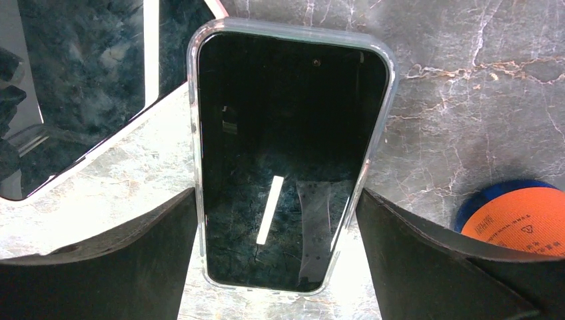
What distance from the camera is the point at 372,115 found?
0.116 metres

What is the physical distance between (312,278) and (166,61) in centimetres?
13.7

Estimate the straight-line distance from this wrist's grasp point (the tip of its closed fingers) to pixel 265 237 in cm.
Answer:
2.4

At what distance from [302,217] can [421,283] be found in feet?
0.228

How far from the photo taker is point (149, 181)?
152 mm

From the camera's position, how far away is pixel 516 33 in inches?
4.47

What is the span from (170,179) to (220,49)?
78mm

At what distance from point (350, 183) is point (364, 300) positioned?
4.18 inches

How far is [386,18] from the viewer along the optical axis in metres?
0.112

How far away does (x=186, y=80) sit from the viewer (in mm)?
116

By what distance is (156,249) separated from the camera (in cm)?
9.8

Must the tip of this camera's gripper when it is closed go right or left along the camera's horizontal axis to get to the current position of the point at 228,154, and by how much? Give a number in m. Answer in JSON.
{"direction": "left", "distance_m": 0.021}

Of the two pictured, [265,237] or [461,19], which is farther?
[265,237]

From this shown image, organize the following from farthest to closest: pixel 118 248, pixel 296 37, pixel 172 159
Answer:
pixel 172 159 > pixel 296 37 > pixel 118 248

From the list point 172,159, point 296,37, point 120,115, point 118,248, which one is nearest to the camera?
point 118,248

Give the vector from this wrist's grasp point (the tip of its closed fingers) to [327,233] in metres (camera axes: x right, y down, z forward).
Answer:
(0.026, 0.021, 0.001)

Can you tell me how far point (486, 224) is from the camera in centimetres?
13.4

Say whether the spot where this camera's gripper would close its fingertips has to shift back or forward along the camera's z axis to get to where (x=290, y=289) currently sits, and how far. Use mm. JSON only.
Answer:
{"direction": "forward", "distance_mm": 24}

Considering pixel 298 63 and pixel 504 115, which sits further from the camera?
pixel 504 115

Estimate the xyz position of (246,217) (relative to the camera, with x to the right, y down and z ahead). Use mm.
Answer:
(-18, 29, 145)

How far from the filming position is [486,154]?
0.456 ft

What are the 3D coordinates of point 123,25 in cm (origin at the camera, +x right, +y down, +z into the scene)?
(-5.9, -5.0, 10.6)

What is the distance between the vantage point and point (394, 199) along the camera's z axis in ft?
0.502

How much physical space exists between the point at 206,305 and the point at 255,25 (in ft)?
0.606

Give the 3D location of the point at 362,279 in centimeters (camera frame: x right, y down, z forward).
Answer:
(5.2, 7.7, 18.4)

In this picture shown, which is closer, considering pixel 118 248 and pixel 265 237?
pixel 118 248

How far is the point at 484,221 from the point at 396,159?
50mm
